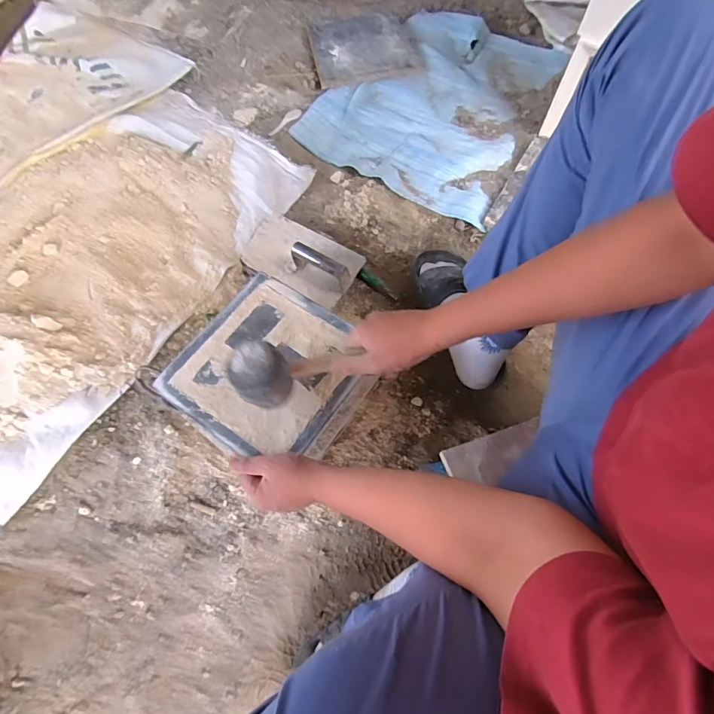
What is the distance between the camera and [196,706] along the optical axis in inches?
22.77

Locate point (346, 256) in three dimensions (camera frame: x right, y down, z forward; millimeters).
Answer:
(-21, -194, 839)

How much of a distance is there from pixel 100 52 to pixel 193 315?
0.807 meters

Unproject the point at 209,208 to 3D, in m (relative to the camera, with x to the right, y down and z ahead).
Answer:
(-0.301, -0.304, 0.889)

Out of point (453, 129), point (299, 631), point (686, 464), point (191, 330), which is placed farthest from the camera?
point (453, 129)

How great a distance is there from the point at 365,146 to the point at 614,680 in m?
0.996

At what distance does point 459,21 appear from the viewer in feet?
3.710

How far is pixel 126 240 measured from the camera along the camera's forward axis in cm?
85.2

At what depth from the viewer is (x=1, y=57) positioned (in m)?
1.033

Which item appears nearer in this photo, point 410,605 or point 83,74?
point 410,605

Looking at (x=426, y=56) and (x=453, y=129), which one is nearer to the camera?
(x=453, y=129)

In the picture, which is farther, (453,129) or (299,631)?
(453,129)

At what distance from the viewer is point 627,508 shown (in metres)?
0.259

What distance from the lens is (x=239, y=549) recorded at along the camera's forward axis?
2.134 ft

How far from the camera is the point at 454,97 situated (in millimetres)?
1034

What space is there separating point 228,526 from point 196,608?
0.115 m

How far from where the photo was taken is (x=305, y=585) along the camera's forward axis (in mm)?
639

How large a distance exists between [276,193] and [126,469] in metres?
0.603

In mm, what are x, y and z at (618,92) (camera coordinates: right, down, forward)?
(268, -271, 445)

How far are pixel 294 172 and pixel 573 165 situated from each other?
60.3 centimetres

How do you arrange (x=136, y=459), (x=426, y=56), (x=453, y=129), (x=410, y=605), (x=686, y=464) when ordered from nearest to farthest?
(x=686, y=464) < (x=410, y=605) < (x=136, y=459) < (x=453, y=129) < (x=426, y=56)

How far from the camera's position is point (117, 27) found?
3.667ft

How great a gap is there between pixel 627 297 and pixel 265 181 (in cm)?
74.7
